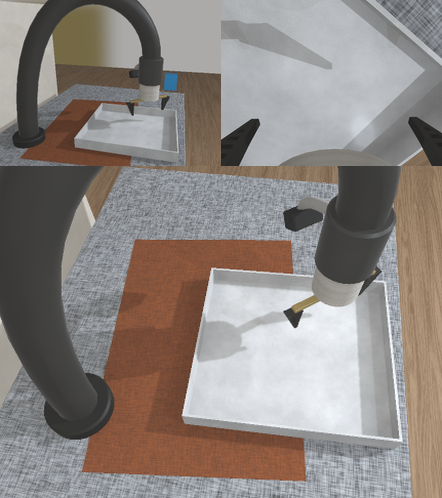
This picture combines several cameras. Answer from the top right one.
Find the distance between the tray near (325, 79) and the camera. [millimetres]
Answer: 151 millimetres
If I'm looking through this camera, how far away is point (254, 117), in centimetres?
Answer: 17.1 centimetres
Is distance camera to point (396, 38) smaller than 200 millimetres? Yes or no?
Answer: yes
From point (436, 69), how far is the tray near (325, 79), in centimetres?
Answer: 9.6 centimetres
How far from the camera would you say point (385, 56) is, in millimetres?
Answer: 141 millimetres
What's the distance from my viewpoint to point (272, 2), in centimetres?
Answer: 12.4 centimetres
